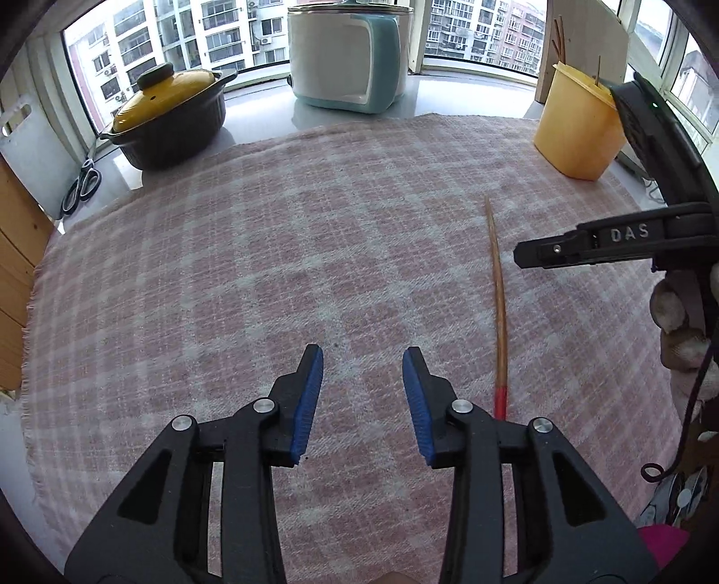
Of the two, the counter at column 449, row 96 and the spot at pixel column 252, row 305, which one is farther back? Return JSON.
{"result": "counter at column 449, row 96"}

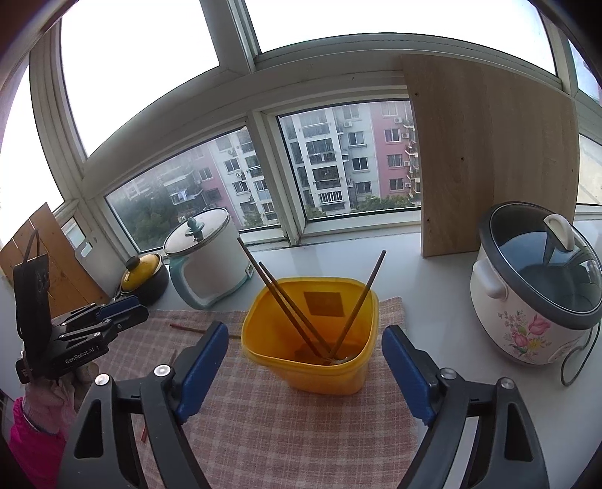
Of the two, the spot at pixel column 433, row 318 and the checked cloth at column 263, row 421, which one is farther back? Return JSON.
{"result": "spot at pixel column 433, row 318"}

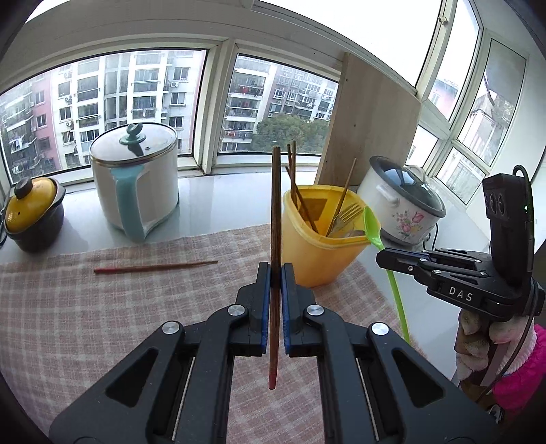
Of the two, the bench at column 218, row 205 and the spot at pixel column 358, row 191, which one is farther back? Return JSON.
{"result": "spot at pixel column 358, row 191"}

